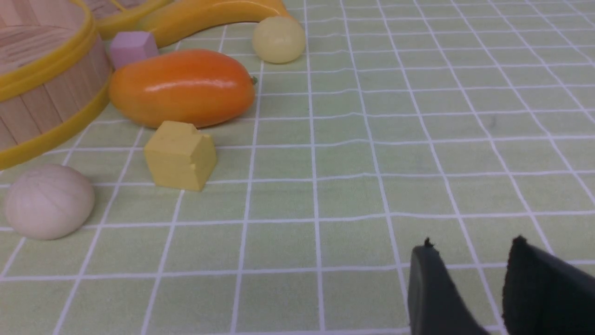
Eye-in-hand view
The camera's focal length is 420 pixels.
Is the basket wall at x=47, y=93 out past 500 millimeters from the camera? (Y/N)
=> N
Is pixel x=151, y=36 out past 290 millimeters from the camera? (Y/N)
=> Y
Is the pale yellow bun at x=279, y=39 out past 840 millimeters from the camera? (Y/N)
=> N
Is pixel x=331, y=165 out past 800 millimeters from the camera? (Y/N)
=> N
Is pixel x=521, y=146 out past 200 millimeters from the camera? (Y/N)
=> Y
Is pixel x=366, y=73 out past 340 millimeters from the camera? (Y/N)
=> Y
